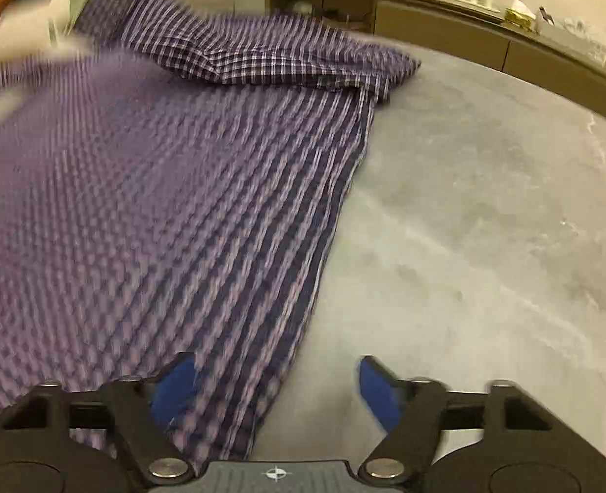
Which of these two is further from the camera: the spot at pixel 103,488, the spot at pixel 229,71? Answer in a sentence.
The spot at pixel 229,71 sits farther back.
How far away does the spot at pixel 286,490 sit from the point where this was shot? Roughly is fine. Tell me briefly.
Close to 52 millimeters.
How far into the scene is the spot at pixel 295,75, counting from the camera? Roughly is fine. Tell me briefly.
350 millimeters from the camera.
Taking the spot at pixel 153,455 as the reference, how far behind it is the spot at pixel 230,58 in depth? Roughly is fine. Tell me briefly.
Approximately 294 millimeters.
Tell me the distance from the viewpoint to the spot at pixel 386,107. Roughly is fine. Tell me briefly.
Depth: 355 millimeters.
